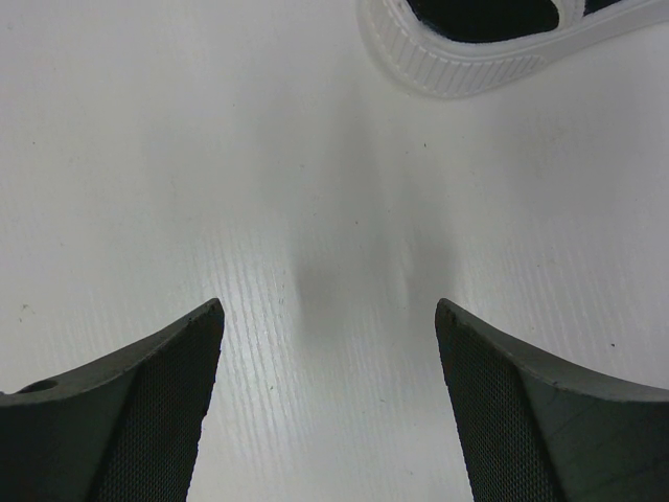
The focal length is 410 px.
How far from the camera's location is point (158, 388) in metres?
0.09

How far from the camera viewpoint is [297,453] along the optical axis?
0.657 ft

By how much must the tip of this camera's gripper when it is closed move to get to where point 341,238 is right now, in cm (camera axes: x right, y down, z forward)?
(0.6, -2.7, 4.7)

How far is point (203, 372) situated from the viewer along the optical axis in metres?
0.12

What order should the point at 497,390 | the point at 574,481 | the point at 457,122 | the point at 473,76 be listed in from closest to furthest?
the point at 574,481 < the point at 497,390 < the point at 473,76 < the point at 457,122

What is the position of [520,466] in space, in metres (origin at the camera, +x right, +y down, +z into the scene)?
(0.038, 0.043, 0.081)

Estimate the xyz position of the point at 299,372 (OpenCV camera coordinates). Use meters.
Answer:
(-0.016, 0.059, 0.199)

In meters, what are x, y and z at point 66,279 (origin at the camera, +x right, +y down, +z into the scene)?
(-0.139, 0.014, 0.212)

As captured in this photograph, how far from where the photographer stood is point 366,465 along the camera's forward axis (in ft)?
0.65

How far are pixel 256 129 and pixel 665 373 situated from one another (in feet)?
0.72

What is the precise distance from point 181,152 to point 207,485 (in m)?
0.17

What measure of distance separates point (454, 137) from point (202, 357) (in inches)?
5.68

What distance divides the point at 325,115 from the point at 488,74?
74mm

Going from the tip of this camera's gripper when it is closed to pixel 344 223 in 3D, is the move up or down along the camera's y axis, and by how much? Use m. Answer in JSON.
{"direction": "up", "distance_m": 0.034}

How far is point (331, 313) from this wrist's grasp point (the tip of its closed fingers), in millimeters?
49

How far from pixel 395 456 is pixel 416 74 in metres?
0.17

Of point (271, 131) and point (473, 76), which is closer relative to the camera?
point (473, 76)

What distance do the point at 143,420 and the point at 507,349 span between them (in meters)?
0.08

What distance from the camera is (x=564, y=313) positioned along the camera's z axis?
7.32 inches

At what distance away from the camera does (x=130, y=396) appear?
81mm

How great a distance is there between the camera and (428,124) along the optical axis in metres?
0.19

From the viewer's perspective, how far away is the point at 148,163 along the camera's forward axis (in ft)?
0.68

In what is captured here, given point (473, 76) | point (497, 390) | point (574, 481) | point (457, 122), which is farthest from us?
point (457, 122)

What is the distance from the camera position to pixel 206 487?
0.21 metres

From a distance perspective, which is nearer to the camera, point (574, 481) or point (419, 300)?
point (574, 481)

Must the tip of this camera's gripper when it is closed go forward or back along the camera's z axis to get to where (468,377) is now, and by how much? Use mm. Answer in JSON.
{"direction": "back", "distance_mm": 38}

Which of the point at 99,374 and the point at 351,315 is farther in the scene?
the point at 351,315
